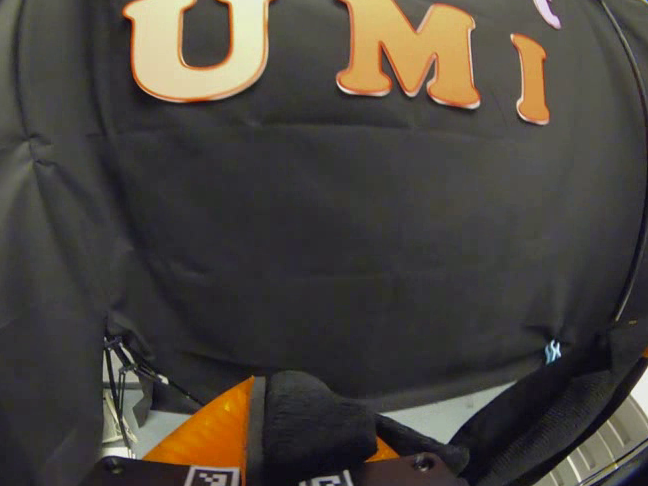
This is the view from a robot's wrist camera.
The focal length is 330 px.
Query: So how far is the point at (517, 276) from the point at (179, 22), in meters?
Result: Around 1.100 meters, point to point.
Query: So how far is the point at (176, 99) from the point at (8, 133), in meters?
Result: Around 0.375 meters, point to point.
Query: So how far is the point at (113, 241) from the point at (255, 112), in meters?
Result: Around 0.465 meters, point to point.
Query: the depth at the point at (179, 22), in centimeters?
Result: It's roughly 42.9 centimeters from the lens.
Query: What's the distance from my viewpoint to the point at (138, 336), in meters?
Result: It's roughly 0.743 meters from the lens.
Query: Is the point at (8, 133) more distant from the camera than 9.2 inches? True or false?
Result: True.
